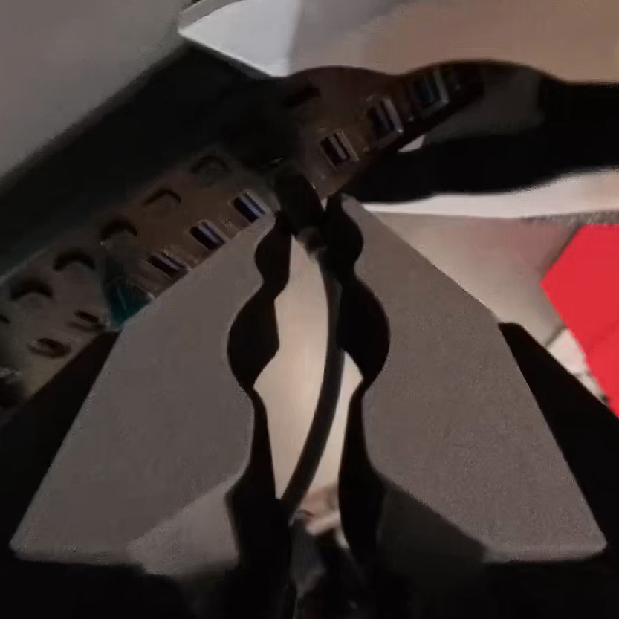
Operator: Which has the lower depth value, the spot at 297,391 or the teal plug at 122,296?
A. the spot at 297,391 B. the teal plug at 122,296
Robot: B
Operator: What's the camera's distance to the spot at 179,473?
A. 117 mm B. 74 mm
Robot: B
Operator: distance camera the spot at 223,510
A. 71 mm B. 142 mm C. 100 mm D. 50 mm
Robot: A
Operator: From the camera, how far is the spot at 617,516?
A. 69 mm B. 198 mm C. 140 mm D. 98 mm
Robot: A
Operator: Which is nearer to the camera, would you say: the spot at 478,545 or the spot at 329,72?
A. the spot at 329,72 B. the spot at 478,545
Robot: B
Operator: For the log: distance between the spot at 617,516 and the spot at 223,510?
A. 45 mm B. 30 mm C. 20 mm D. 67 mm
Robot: A
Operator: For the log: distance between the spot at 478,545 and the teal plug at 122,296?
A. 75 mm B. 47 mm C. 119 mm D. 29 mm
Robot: C
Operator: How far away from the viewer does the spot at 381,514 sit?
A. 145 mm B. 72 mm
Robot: B
